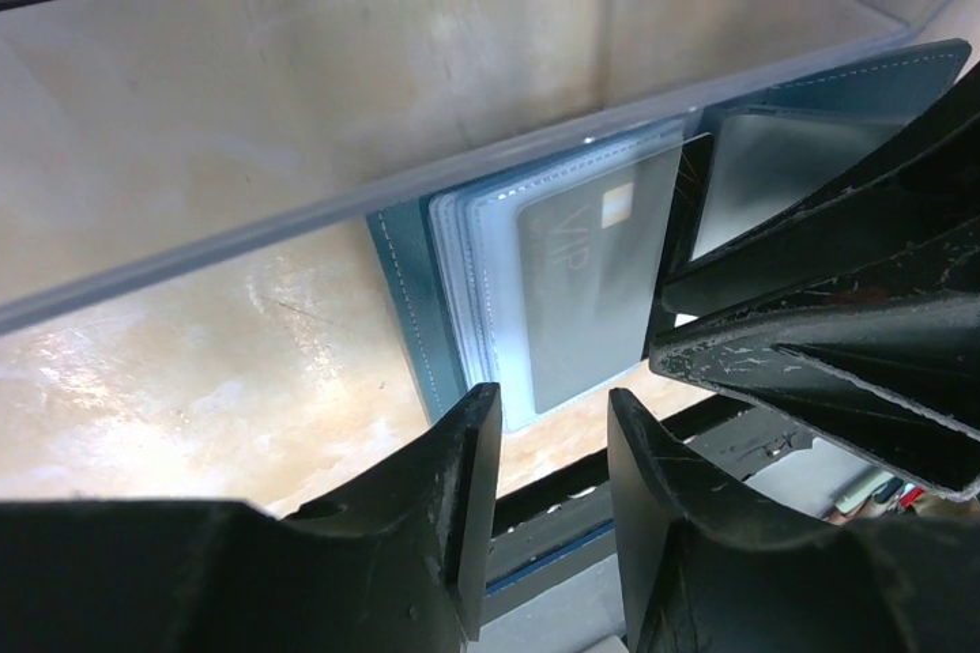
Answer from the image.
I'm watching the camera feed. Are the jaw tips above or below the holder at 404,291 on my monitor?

below

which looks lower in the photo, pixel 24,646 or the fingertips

pixel 24,646

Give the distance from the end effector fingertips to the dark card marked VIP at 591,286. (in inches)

1.3

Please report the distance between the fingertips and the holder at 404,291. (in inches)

1.8

